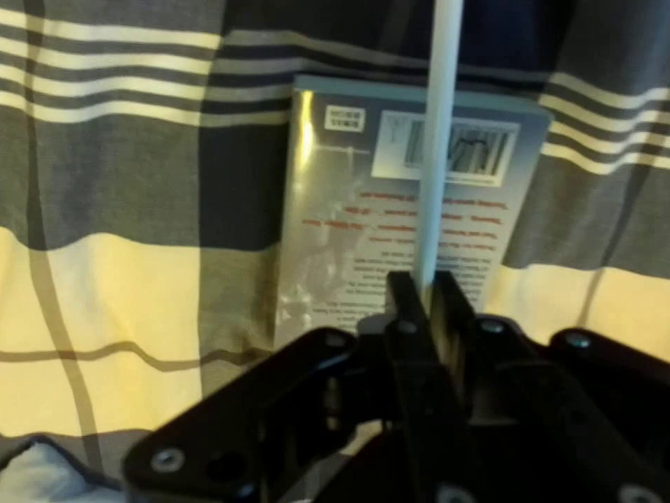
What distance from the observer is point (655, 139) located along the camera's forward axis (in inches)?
9.69

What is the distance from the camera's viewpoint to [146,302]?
0.26 metres

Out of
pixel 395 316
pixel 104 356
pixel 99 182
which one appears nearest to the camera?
pixel 395 316

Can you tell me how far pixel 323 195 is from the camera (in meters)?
0.22

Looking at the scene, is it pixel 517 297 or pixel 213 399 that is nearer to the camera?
pixel 213 399

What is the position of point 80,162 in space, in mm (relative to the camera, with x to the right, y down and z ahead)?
(-111, -39, 221)

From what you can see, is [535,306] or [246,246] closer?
[246,246]

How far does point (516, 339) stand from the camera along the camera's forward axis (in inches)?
4.87

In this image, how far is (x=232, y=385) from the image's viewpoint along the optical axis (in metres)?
0.10

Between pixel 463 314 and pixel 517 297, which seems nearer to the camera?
pixel 463 314

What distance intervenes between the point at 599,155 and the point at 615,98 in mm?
29

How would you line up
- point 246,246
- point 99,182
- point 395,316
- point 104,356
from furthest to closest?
point 104,356 → point 246,246 → point 99,182 → point 395,316

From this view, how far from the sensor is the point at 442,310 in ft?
0.49

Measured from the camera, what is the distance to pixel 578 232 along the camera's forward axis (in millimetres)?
275

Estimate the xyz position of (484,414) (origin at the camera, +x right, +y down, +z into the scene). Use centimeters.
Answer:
(3.4, 3.8, 11.9)

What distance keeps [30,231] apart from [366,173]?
15.7cm

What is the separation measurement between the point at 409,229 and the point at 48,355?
209 mm

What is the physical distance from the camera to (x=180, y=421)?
0.09 metres

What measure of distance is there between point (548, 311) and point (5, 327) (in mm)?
301

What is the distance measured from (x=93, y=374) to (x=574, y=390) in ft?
0.90

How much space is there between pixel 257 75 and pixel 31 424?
0.26 meters

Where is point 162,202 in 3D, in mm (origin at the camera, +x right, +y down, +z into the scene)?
(-81, -23, 237)

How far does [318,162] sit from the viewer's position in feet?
0.70
